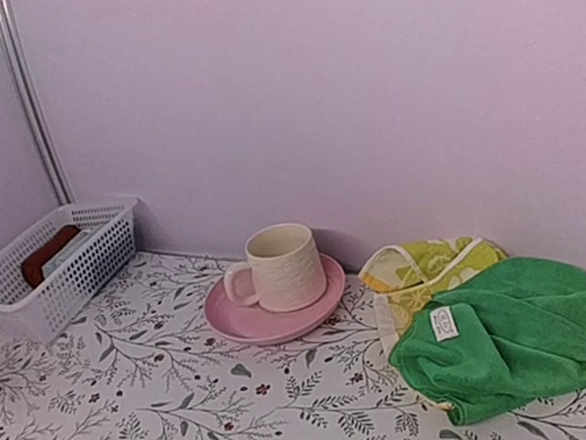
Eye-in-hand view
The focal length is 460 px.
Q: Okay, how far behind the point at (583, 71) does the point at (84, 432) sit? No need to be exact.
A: 8cm.
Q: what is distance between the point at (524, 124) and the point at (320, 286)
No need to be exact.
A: 33cm.
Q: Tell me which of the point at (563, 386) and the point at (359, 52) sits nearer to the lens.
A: The point at (563, 386).
